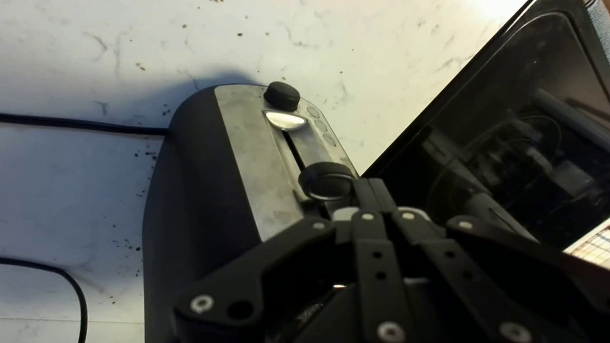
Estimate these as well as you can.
**Of the point at (486, 159) and the point at (354, 97), which one is farther from the camera?
a: the point at (486, 159)
b: the point at (354, 97)**
a

**Out of the point at (95, 33) and the point at (347, 151), which is closer in?
a: the point at (347, 151)
b: the point at (95, 33)**
b

**The point at (44, 200) is it farther from camera than the point at (291, 247)?
a: No
b: Yes**
b

